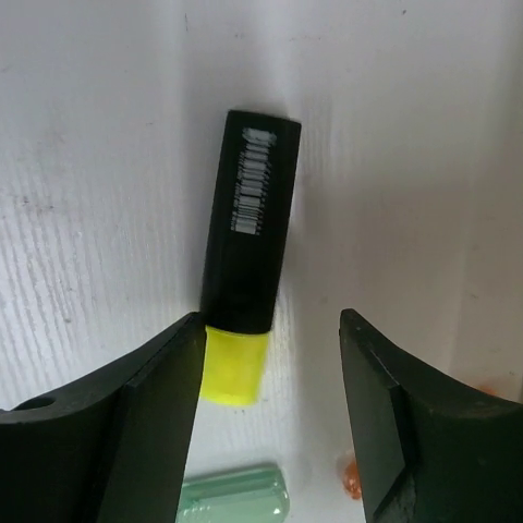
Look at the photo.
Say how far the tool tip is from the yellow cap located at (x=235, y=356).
0.019 meters
